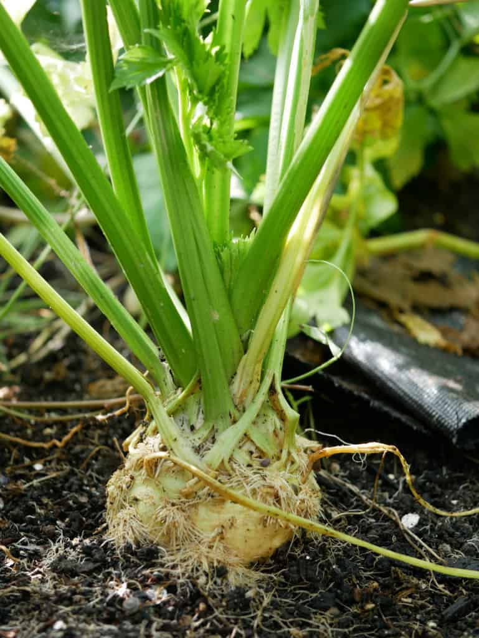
- closer: the yellowing leaf at <381, 116> or the sunlit leaf at <139, 67>: The sunlit leaf.
- sensor-to-light green stalk at <291, 265> distance: 51 centimetres.
